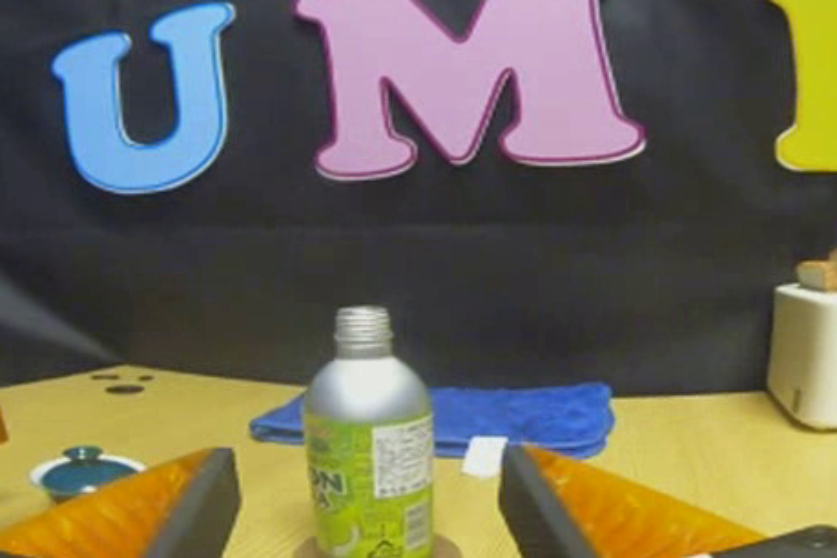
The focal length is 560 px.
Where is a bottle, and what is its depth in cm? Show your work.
Location: (367, 414)
Edge pixels: (307, 447), (433, 438)
Apparent size = sqrt((433 - 307)^2 + (447 - 438)^2) = 126 px
True size ≈ 6.2 cm
Depth = focal length * true size / apparent size = 560 * 6.2 / 126 = 27.6 cm
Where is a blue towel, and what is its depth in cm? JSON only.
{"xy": [560, 418], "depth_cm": 49.4}
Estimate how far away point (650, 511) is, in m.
0.098
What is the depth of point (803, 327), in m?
0.395
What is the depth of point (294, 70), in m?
0.599
